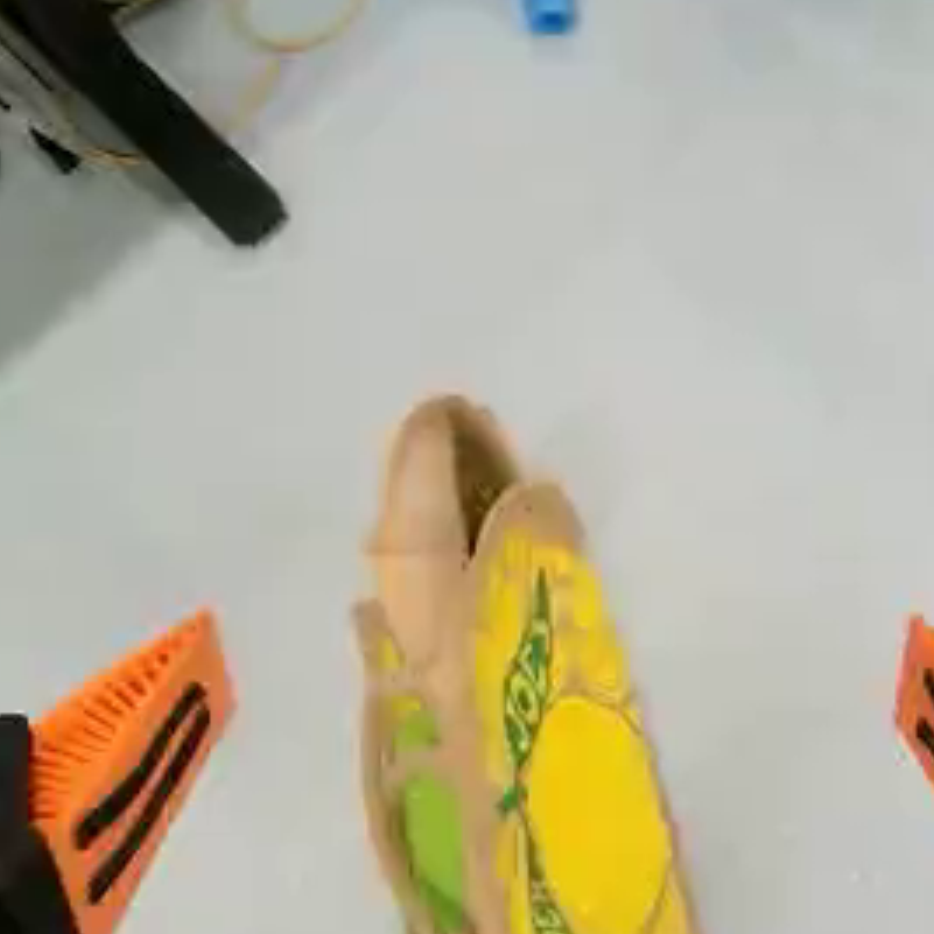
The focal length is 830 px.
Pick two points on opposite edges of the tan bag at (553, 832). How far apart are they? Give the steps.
True size ~ 23.0 cm
Edge pixels: (372, 838), (669, 829)
Apparent size = sqrt((669 - 372)**2 + (838 - 829)**2) = 297 px
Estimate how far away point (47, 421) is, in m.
0.817
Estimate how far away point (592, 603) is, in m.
0.652
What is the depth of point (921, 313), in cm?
83.5
